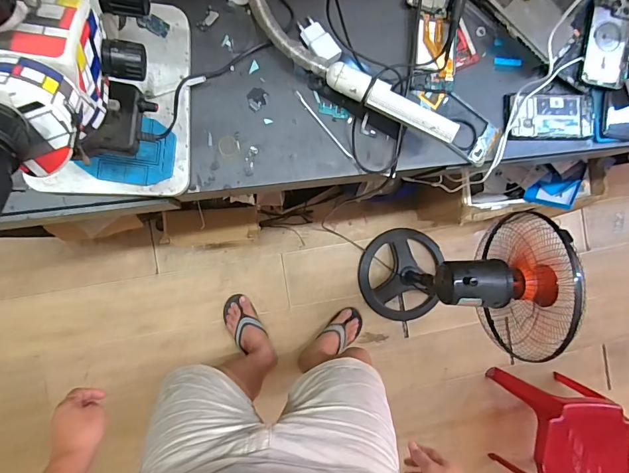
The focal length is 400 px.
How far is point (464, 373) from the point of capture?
1.450m

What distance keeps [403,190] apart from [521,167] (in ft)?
1.207

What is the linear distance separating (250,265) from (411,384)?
2.356 feet

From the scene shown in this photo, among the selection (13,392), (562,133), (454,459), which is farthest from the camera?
(454,459)

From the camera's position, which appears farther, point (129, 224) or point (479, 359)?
point (479, 359)

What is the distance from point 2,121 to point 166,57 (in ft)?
1.124

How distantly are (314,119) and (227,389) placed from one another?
506 mm

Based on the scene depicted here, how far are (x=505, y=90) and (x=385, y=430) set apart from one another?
0.583m

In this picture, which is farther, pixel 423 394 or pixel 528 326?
pixel 423 394

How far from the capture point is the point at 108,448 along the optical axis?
1180 millimetres

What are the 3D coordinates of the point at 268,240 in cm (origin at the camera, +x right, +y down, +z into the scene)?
(-15.6, 1.2, 134.0)

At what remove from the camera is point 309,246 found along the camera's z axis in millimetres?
1371

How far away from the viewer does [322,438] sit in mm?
579

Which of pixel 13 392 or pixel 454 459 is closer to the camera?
pixel 13 392

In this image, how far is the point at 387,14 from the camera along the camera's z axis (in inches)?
24.18

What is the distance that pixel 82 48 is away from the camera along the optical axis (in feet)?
0.948

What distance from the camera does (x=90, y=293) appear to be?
4.069ft

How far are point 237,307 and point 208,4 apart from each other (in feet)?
3.054

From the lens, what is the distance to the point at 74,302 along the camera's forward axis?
1.228 m

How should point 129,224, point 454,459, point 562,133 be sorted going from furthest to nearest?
point 454,459, point 129,224, point 562,133

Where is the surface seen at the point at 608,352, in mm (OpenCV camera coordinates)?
(1140, 449, 1534)

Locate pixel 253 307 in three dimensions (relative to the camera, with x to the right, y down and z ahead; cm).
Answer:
(-20.3, 23.8, 132.3)

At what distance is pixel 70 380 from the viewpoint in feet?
4.018
